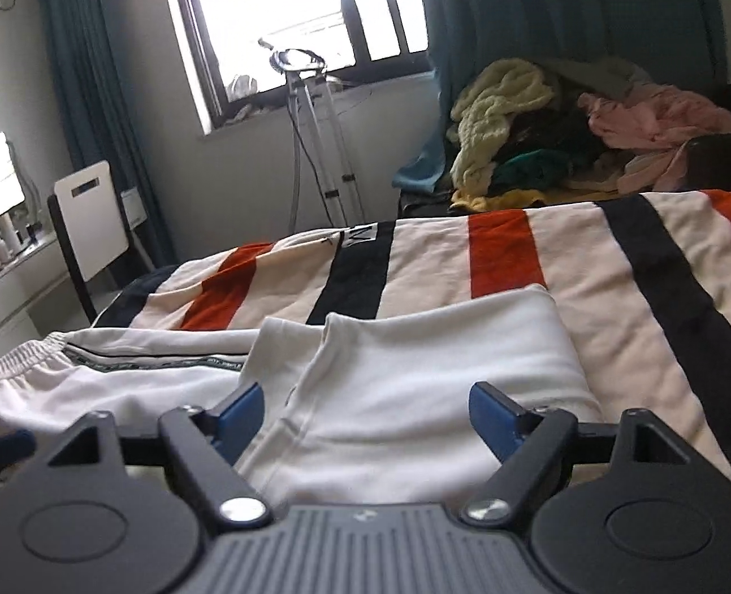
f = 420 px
Question: I need to know which of pixel column 671, row 272 and the white chair is farther from the camera. Tell me briefly.
Answer: I'd go with the white chair.

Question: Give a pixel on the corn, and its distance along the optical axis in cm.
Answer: I can't spot any corn.

